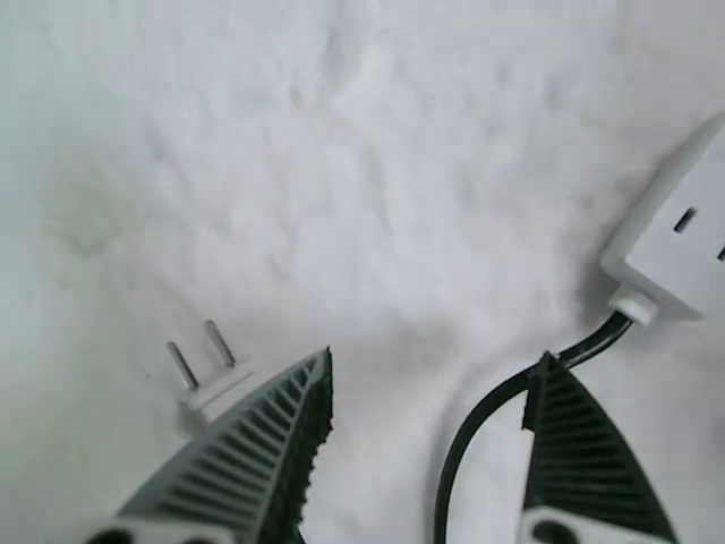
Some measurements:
depth reading for the spot at pixel 281,359: 15.0 centimeters
measured depth of the spot at pixel 449,108: 14.3 centimeters
the spot at pixel 76,520 z distance from camera: 15.9 centimeters
the spot at pixel 681,452 depth value: 13.5 centimeters
direct distance the spot at pixel 681,452–the spot at pixel 521,255: 6.6 centimeters
straight-line distance the spot at pixel 449,108 to the spot at pixel 281,359: 8.6 centimeters
